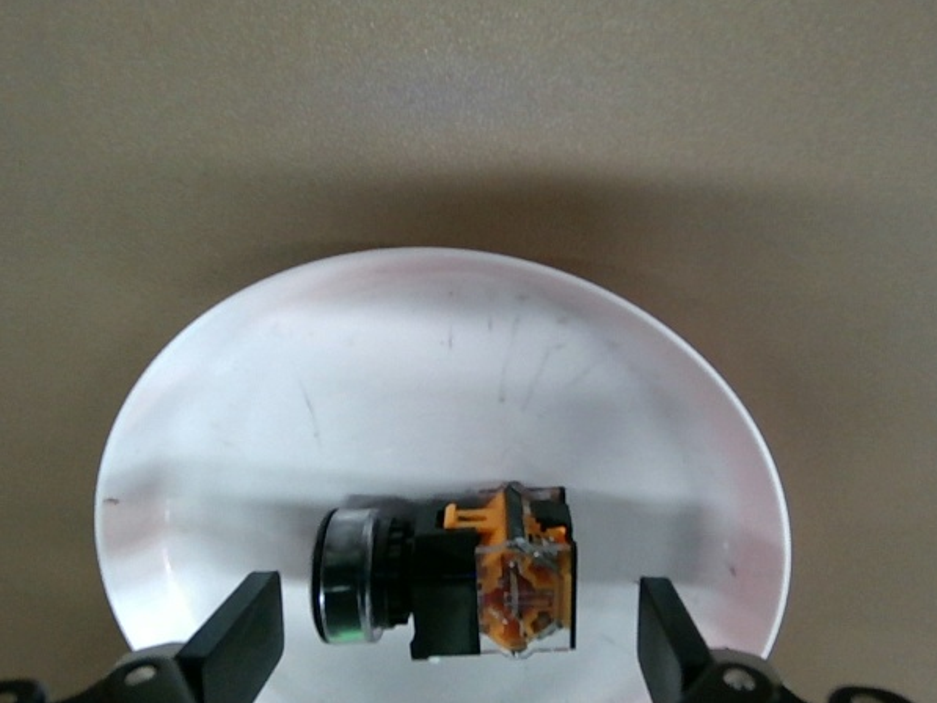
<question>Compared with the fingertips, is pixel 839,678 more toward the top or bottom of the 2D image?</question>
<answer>Pixel 839,678 is closer to the bottom edge than the fingertips.</answer>
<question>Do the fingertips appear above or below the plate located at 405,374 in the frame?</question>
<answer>The fingertips appear below the plate located at 405,374 in the frame.</answer>
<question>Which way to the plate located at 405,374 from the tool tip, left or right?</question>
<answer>Looks like left.</answer>
